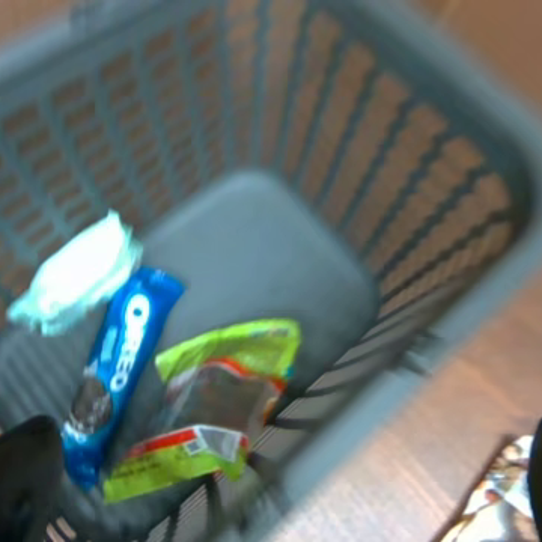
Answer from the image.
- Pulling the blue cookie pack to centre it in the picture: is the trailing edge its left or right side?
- Left
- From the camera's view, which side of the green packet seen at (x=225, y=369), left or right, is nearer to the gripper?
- Right
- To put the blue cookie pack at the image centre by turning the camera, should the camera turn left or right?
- Left
